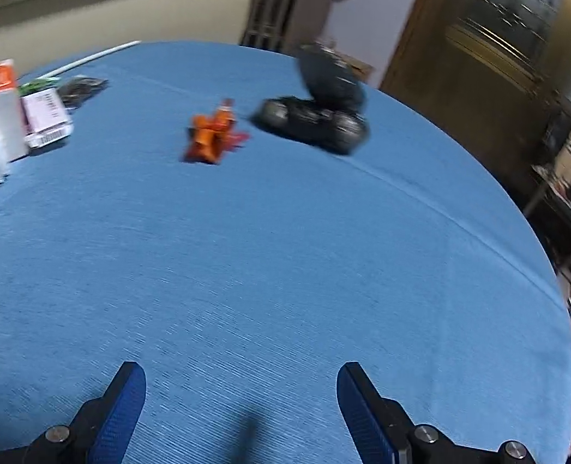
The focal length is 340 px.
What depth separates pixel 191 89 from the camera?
401 millimetres

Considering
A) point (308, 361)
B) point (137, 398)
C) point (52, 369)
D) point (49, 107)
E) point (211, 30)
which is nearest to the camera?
point (137, 398)

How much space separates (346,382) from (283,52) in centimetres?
218.6

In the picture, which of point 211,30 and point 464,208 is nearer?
point 464,208

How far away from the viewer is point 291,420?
14.9 centimetres

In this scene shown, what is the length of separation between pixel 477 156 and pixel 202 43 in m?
2.45

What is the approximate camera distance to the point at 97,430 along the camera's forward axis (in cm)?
6.4

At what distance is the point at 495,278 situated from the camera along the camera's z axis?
30.6 centimetres

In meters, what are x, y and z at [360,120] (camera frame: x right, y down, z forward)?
(0.086, -0.126, 0.359)

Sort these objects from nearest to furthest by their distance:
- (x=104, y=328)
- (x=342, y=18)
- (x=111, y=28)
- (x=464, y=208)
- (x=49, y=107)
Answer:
(x=104, y=328)
(x=49, y=107)
(x=464, y=208)
(x=111, y=28)
(x=342, y=18)

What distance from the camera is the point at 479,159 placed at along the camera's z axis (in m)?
2.35

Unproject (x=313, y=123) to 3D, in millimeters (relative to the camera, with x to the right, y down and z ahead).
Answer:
(32, -117, 346)

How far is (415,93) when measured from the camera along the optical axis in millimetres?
2324

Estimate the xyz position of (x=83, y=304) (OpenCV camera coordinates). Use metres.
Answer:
(-0.111, 0.038, 0.157)

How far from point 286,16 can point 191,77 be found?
1.71 meters

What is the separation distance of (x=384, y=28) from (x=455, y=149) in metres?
2.09

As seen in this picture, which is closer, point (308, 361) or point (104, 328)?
point (104, 328)

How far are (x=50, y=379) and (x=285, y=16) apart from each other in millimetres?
2145

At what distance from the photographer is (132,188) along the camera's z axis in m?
0.23

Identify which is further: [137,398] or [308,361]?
[308,361]

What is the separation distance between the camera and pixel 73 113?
300mm

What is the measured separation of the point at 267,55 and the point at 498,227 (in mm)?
540

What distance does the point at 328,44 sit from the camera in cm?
220.7
